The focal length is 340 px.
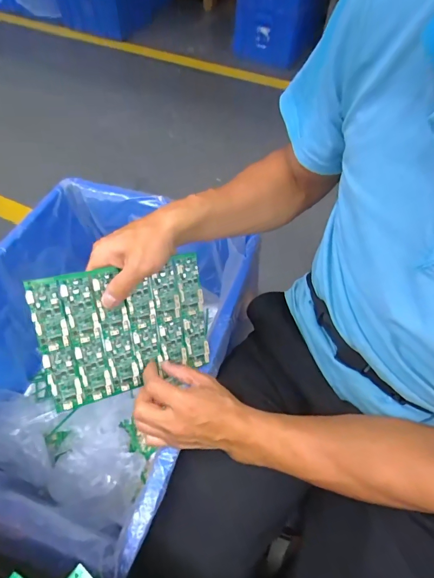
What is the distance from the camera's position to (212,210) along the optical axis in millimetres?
391

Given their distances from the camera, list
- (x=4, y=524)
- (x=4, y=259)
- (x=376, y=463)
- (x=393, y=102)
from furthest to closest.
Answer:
1. (x=4, y=259)
2. (x=4, y=524)
3. (x=376, y=463)
4. (x=393, y=102)

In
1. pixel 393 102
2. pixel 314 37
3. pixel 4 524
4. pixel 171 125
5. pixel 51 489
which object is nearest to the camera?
pixel 393 102

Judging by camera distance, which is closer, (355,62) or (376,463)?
(355,62)

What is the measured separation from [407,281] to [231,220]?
0.21 metres

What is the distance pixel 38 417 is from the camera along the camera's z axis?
0.58 meters

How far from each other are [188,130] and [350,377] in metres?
1.83

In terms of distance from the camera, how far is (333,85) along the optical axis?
0.953 ft

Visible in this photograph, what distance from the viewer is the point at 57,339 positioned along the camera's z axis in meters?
0.36

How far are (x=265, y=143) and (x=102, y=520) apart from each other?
6.647 ft

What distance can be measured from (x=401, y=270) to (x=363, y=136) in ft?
0.38

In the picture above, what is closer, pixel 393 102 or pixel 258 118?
pixel 393 102

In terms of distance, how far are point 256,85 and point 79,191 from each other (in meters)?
1.72

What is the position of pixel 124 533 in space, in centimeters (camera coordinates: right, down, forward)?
(-10.0, 26.4, 36.7)

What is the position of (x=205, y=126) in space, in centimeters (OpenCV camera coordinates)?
(-6.4, -93.1, 194.6)

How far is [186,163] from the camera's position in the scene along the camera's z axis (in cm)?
193.4

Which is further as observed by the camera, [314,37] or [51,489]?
[314,37]

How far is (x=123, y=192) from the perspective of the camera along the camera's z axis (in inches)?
25.32

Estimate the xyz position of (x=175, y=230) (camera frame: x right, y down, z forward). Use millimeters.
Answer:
(-45, -63, 368)

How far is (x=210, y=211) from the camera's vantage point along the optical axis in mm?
389

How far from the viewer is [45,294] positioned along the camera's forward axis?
13.67 inches

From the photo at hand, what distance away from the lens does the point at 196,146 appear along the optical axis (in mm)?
1936

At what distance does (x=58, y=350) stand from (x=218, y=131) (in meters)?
1.88
